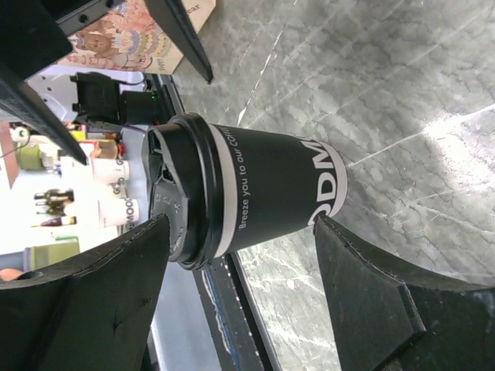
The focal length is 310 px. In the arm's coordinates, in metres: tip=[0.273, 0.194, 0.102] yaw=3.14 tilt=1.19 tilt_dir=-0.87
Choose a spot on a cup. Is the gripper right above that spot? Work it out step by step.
Cup: at (263, 193)
Going straight down, the gripper lands at: (242, 221)
Gap right in the picture ≈ -0.007 m, ignoring height (the point only appears right of the landing spot because of the viewpoint)
Gap up in the picture ≈ 0.012 m
Picture right, in the arm's axes = (cos(yaw), sin(yaw)) = (cos(3.14), sin(3.14)) = (-1.000, 0.002)
Picture up, in the arm's axes = (-sin(yaw), cos(yaw)) = (-0.002, -1.000)
Move = gap right × picture right + gap up × picture up = -0.007 × (-1.000, 0.002) + 0.012 × (-0.002, -1.000) = (0.007, -0.012) m
Goal = tip + move = (0.273, 0.194) + (0.007, -0.012) = (0.280, 0.182) m
Length of the move = √(0.007² + (-0.012)²) = 0.014 m
Lined up (within 0.02 m)? 0.014 < 0.02, so yes
